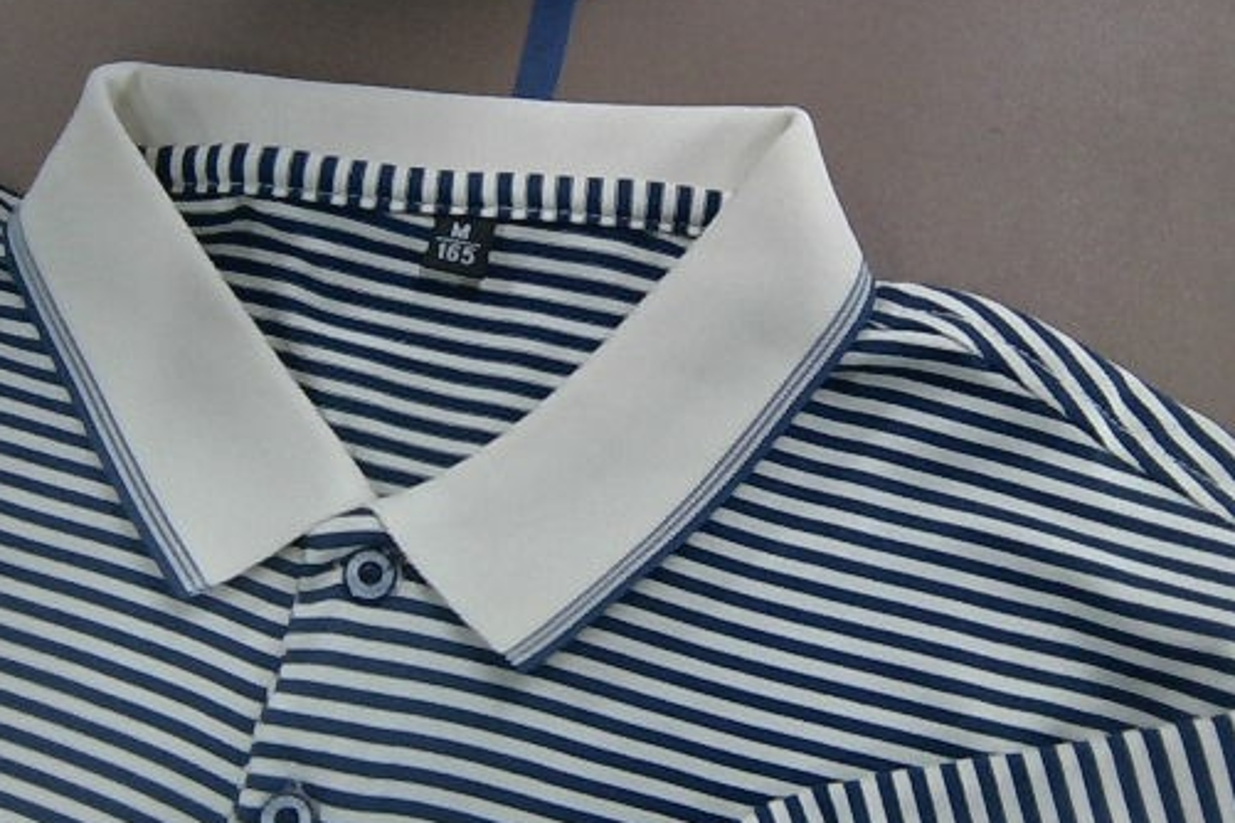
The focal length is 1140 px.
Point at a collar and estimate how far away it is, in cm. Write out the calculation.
Pixel: (533, 533)
Endpoints: (52, 346), (804, 398)
Size in the image = sqrt((804 - 52)**2 + (398 - 346)**2) = 754 px
Actual size ~ 16.4 cm
Depth = focal length * actual size / size in the image = 1140 * 16.4 / 754 = 24.8 cm
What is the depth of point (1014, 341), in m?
0.244
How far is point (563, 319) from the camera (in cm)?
25.3
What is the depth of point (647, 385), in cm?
24.3
